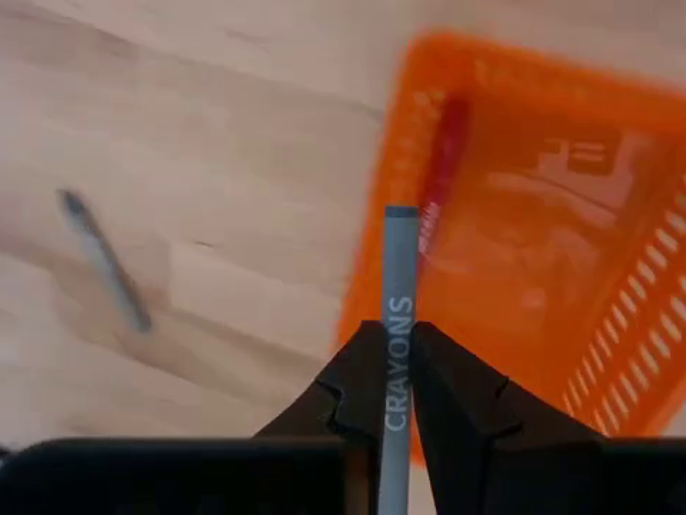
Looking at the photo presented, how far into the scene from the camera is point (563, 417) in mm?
63

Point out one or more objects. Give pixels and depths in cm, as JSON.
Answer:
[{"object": "stick", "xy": [396, 328], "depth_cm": 10.1}, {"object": "red crayon", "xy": [445, 158], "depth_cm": 19.0}, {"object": "grey crayon", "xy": [396, 272], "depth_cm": 9.9}]

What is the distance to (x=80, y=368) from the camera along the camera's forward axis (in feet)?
1.043

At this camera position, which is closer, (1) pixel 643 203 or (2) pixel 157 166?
(1) pixel 643 203

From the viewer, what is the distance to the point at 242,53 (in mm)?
197

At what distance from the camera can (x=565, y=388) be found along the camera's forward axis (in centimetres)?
21.6

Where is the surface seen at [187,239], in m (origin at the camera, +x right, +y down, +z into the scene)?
(-0.081, -0.009, 0.246)

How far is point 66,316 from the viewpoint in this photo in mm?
299

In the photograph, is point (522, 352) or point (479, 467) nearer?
point (479, 467)

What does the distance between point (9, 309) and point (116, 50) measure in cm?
20.2

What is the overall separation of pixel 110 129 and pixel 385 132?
0.452 feet

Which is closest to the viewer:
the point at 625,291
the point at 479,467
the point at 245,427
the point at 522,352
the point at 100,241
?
the point at 479,467

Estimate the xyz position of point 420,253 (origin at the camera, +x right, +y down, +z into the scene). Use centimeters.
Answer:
(3.6, -0.2, 21.0)

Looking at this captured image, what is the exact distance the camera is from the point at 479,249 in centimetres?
20.2

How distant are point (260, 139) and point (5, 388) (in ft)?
0.993

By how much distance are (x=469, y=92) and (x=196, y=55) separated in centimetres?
11.8

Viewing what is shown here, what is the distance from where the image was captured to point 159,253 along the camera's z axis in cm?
25.5

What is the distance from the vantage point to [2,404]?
1.197ft
